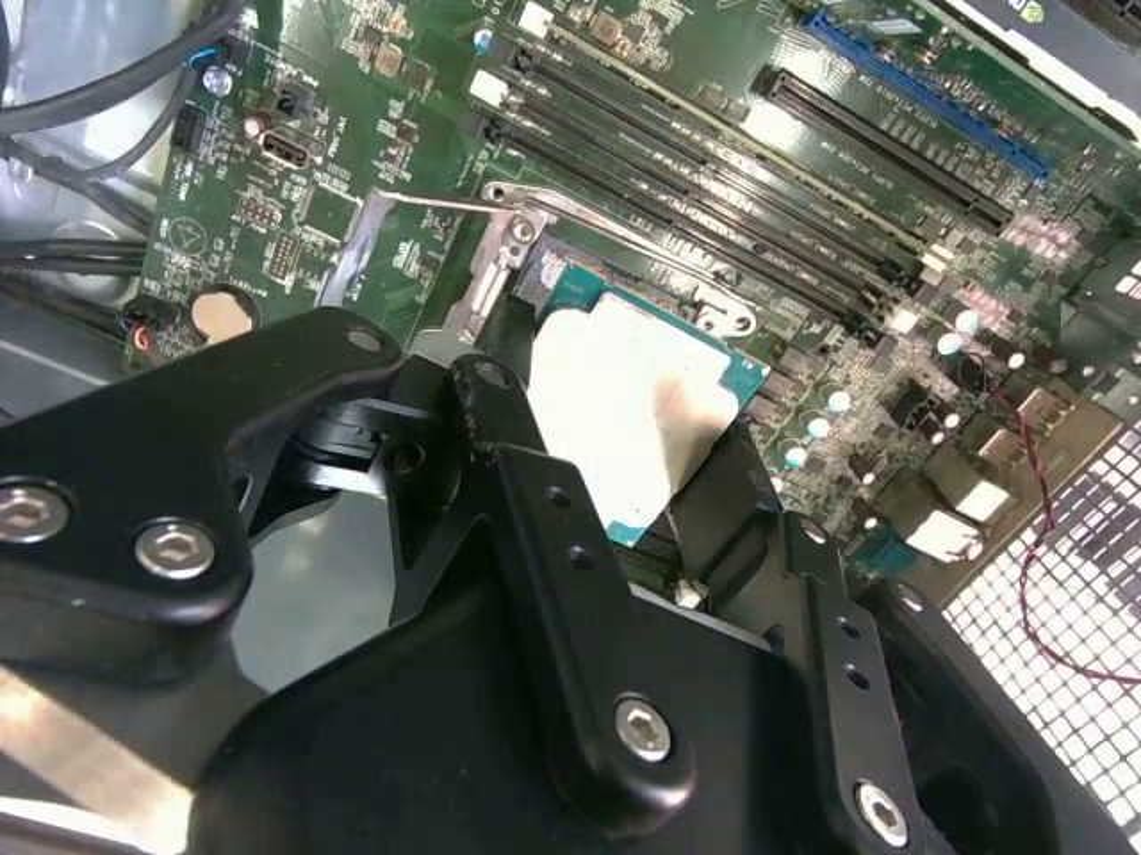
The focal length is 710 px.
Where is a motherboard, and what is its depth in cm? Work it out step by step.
Pixel: (845, 186)
Edge pixels: (201, 87), (1062, 333)
Apparent size = √((1062 − 201)² + (333 − 87)²) = 895 px
Physical size ≈ 29.8 cm
Distance from the camera = focal length × physical size ÷ apparent size = 710 × 29.8 ÷ 895 = 23.6 cm
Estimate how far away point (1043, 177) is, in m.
0.223
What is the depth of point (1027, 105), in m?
0.163
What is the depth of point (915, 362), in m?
0.256
